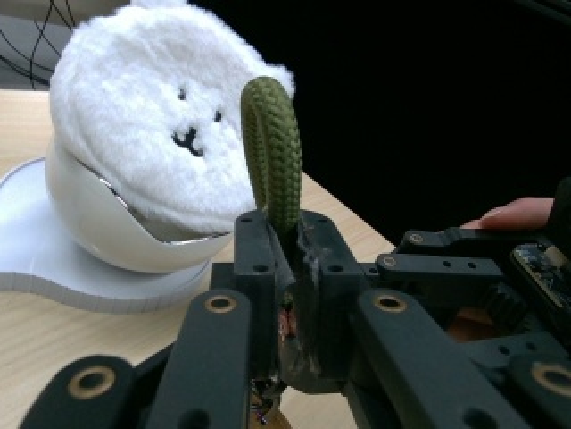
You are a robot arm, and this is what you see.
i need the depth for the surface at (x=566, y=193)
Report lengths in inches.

5.9

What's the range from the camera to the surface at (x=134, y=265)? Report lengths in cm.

23.3

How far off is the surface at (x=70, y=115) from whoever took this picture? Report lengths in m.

0.187

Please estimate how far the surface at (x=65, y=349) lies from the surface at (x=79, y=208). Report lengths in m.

0.082

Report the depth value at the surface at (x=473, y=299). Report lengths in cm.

16.4

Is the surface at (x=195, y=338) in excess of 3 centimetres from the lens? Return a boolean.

true

